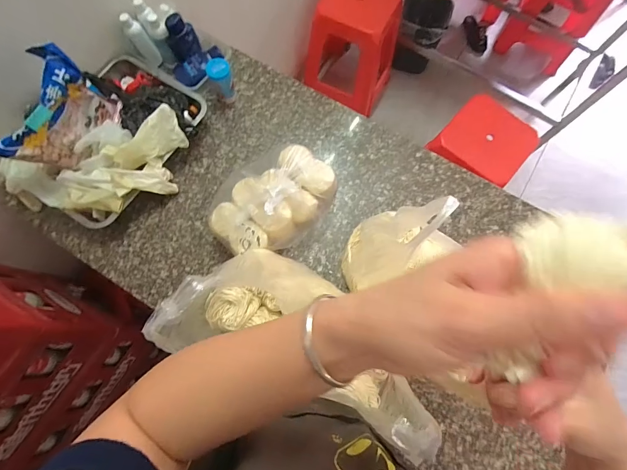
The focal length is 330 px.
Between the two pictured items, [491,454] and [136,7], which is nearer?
[491,454]

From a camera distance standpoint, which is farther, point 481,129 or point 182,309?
point 481,129

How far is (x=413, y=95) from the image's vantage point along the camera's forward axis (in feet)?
5.698

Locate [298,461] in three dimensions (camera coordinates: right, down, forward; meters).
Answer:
(-0.012, 0.194, 0.282)

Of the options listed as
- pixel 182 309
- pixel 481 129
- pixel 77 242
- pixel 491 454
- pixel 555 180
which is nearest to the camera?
pixel 182 309

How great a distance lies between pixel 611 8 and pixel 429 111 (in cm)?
130.3

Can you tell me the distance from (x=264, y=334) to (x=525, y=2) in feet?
7.133

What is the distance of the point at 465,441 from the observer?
0.579 metres

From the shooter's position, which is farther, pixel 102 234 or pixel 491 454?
pixel 102 234

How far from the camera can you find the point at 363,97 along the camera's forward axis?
141.6 cm

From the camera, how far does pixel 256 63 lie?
81.1 centimetres

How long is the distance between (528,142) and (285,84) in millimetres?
822

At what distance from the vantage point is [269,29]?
100.2 centimetres

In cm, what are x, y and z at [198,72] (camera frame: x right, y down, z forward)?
(-26.2, -37.1, 75.0)

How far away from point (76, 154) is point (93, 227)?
0.140m

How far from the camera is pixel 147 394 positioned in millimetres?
240

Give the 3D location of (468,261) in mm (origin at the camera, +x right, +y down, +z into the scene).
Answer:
(69, 12, 147)

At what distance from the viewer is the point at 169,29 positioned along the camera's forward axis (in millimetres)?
699

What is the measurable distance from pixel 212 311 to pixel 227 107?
473 mm

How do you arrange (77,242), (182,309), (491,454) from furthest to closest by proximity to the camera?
(77,242) → (491,454) → (182,309)

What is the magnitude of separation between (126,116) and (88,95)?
78 millimetres

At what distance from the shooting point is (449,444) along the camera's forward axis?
577mm

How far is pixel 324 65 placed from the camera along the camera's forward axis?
5.555 ft
